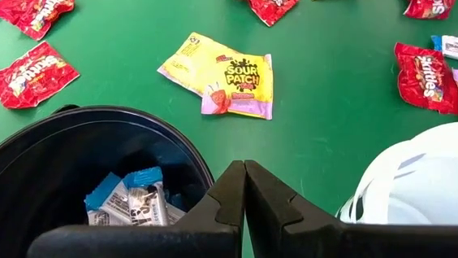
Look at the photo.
[request] Compared with 1.2 inches, is the yellow Sour Patch packet at pixel (239,76) narrower?
[reply] No
[request] As seen in the frame, should the yellow Sour Patch packet at pixel (239,76) be carried up or down to reach the round black plastic bucket at pixel (26,187)?
[reply] down
[request] Which side is the yellow Sour Patch packet at pixel (239,76) on compared to the white bucket at pixel (417,190) in the image, right or left?
[reply] left
[request] Find the large yellow packet at pixel (199,51) in the image. Is the white bucket at pixel (417,190) to the right or left of it?
[reply] right
[request] The yellow Sour Patch packet at pixel (239,76): which way does the round black plastic bucket at pixel (26,187) have to move to get there, right or left?
[reply] right
[request] To end up at the round black plastic bucket at pixel (26,187), does the yellow Sour Patch packet at pixel (239,76) have to move farther from the camera or closer to it?
[reply] closer
